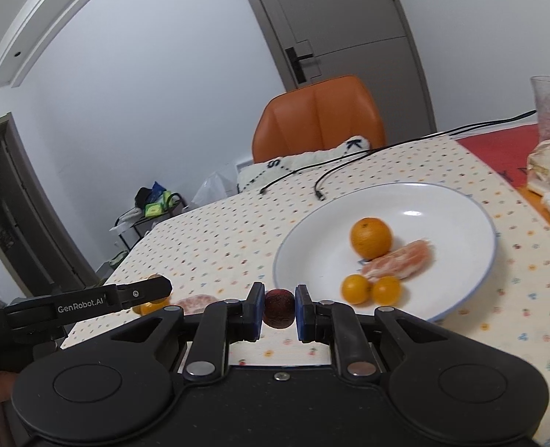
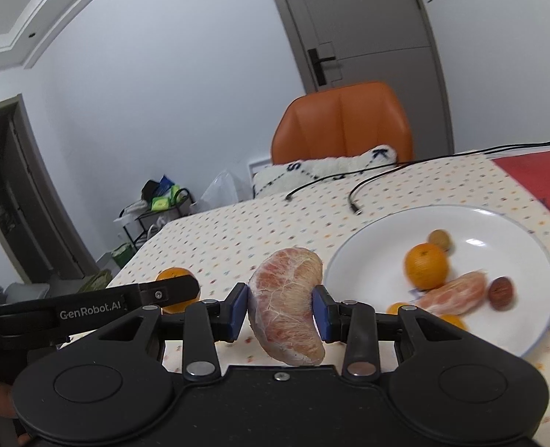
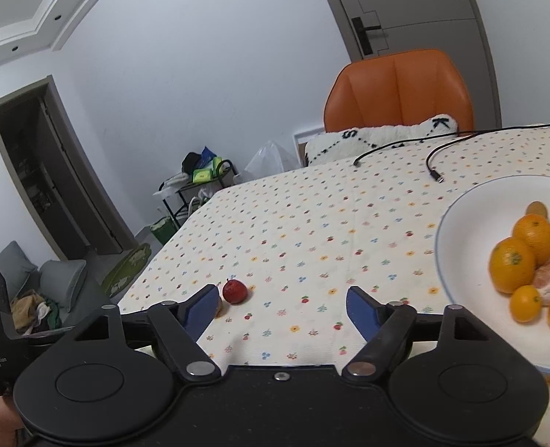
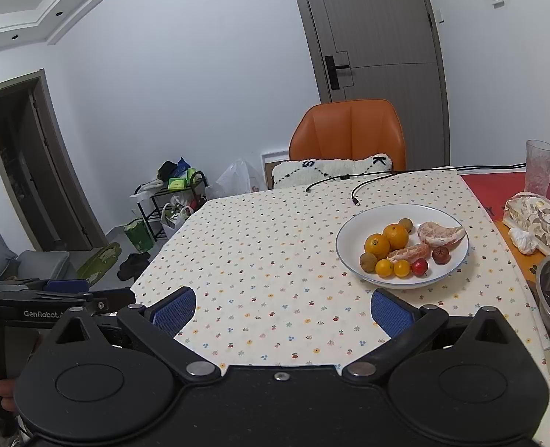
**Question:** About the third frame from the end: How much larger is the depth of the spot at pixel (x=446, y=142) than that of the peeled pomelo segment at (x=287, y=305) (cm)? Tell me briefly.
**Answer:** Approximately 135.1 centimetres.

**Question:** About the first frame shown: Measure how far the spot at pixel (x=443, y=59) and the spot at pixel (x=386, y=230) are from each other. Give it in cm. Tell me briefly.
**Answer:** Roughly 138.1 centimetres in a straight line.

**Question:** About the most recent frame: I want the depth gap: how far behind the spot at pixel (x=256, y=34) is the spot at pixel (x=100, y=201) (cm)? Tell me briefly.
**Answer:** 95.9 centimetres more distance.

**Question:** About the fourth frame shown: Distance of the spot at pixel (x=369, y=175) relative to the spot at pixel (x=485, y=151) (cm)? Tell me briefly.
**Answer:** Best guess: 97.0 centimetres.

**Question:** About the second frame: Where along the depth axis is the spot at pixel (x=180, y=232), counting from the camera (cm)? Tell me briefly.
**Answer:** The spot at pixel (x=180, y=232) sits about 54.4 centimetres away.

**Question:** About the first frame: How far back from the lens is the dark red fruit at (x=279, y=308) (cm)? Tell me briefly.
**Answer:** I'd say 12.1 centimetres.

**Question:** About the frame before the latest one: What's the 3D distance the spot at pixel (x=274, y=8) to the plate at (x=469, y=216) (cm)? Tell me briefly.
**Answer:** That's roughly 165.1 centimetres.

